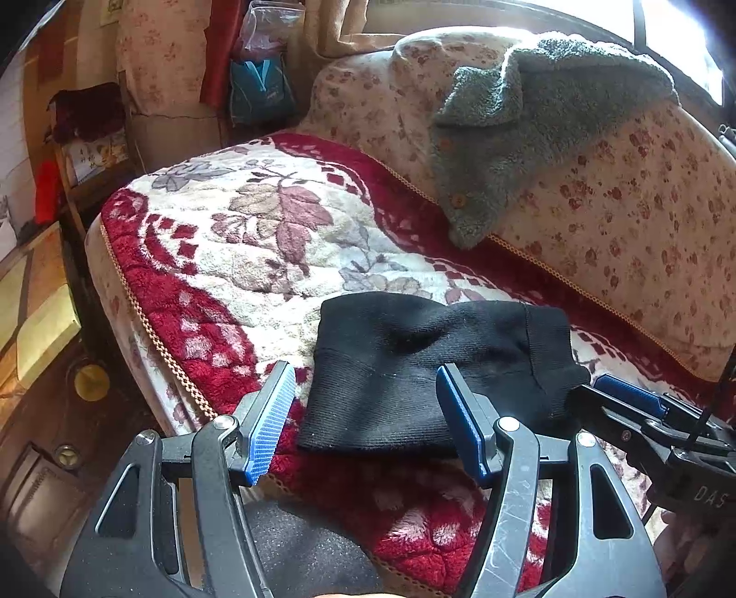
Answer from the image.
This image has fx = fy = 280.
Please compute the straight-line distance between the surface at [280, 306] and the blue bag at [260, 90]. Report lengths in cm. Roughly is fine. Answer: Around 66 centimeters
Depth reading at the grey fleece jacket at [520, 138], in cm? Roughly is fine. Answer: Around 39 centimeters
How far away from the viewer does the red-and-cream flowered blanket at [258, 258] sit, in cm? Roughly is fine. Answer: Around 33 centimeters
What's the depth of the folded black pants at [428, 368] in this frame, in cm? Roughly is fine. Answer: Around 22 centimeters
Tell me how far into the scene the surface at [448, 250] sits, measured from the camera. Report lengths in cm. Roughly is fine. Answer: Around 48 centimeters
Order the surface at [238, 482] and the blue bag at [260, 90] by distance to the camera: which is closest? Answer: The surface at [238, 482]
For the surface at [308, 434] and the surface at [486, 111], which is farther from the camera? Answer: The surface at [486, 111]
